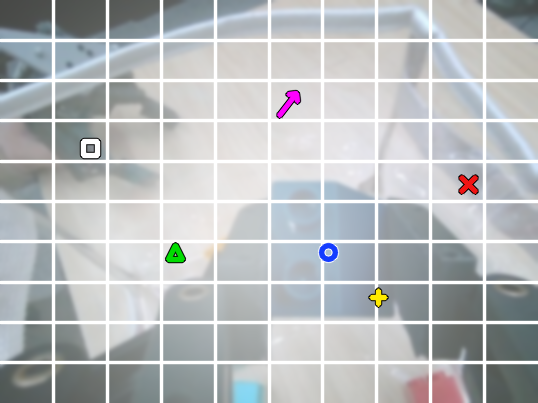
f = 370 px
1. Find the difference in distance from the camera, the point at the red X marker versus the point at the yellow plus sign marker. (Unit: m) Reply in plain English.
Taking the point at the yellow plus sign marker as the reference, the point at the red X marker is farther away by 0.093 m.
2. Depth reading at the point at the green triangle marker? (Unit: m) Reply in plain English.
The distance from the camera to the point at the green triangle marker is 0.346 m.
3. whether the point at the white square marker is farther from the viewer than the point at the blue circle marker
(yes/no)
Yes
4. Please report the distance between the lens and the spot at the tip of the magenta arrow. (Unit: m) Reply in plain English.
In this image, the depth of the spot at the tip of the magenta arrow is roughly 0.430 m.
